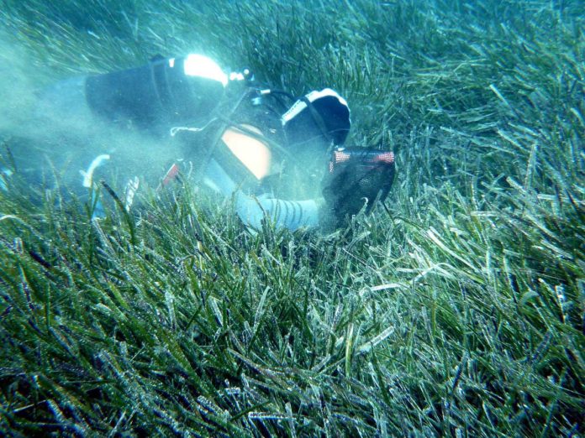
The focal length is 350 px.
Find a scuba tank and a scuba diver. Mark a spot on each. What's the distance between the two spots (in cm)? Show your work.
Scuba tank: at (159, 92), depth ≈ 120.8 cm
Scuba diver: at (234, 137), depth ≈ 127.4 cm
Gap in the image plane ≈ 28.7 cm
Depth gap = 127.4 - 120.8 = 6.6 cm
Distance = sqrt(gap in the image plane^2 + depth gap^2) = sqrt(28.7^2 + 6.6^2) = 29.4 cm
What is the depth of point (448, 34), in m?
1.532
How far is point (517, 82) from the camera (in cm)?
122.7
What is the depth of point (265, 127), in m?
1.337
